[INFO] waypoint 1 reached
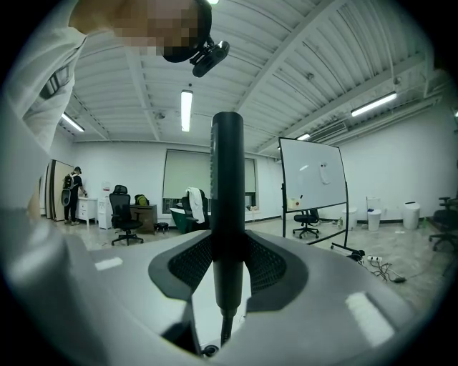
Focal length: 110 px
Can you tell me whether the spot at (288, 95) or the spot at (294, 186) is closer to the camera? The spot at (294, 186).
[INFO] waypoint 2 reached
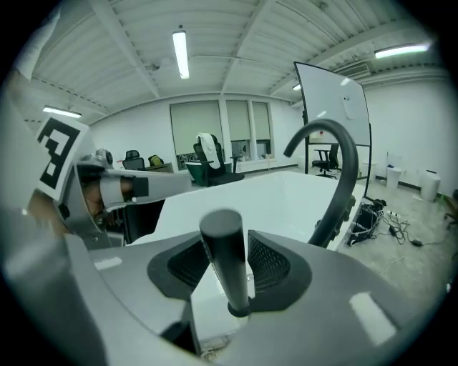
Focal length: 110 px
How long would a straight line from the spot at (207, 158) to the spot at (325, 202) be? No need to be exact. Around 1.6 m.
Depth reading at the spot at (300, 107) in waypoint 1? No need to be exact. Around 1.9 m.
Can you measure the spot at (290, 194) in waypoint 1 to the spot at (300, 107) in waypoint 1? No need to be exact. Around 2.1 m.
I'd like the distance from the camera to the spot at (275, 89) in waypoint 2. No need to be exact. Around 2.7 m.
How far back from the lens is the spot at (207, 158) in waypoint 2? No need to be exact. Around 1.7 m.
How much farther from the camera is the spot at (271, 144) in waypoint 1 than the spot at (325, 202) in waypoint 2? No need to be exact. 2.7 m.
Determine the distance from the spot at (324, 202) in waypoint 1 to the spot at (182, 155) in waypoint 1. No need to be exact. Around 3.8 m.
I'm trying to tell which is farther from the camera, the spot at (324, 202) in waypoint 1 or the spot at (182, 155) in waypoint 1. The spot at (182, 155) in waypoint 1.
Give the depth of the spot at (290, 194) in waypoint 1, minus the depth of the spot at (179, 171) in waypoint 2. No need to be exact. -2.2 m.
